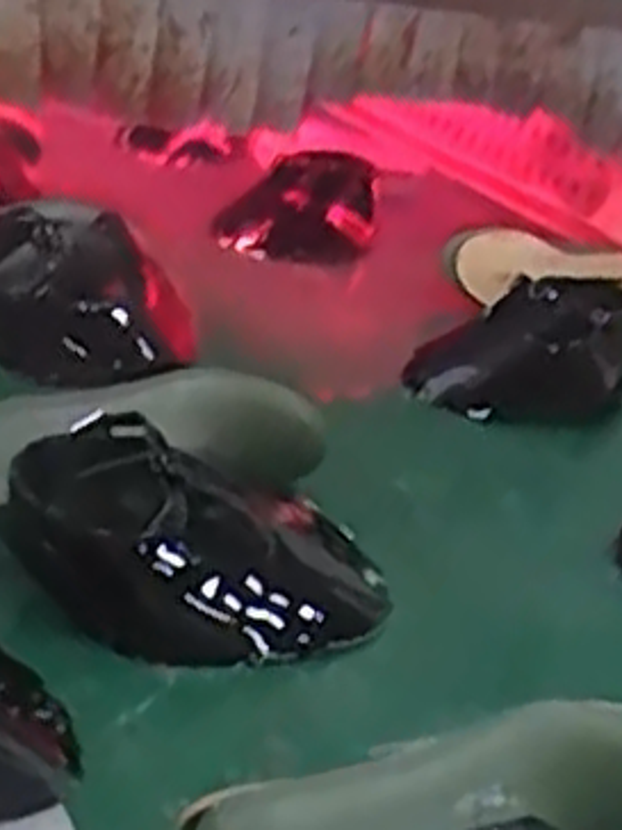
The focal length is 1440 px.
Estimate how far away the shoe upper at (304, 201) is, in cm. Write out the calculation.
Endpoints: (211, 222), (374, 222)
Actual span ≈ 16.6 cm
Span in the image = 374 - 211 = 163 px
Distance = focal length × actual span / span in the image = 1440 × 16.6 / 163 = 146.7 cm
